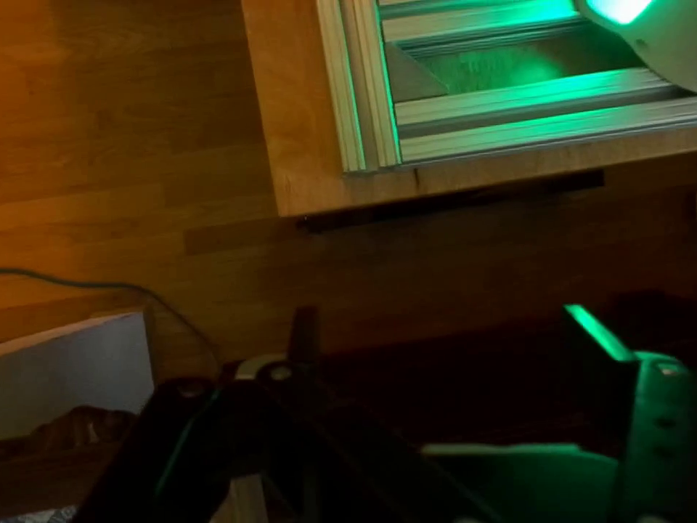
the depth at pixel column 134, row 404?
Close to 42.1 inches.
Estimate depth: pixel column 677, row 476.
It's 3.1 inches away.
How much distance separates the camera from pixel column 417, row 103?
Estimated at 13.0 inches.
